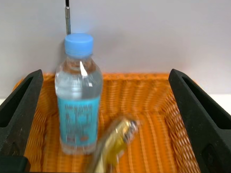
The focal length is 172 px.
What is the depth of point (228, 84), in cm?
35.9
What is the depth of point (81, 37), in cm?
22.0
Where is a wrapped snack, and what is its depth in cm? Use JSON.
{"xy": [115, 142], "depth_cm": 27.1}
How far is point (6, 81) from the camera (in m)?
0.303
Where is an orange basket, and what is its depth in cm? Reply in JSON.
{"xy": [152, 97], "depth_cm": 31.4}
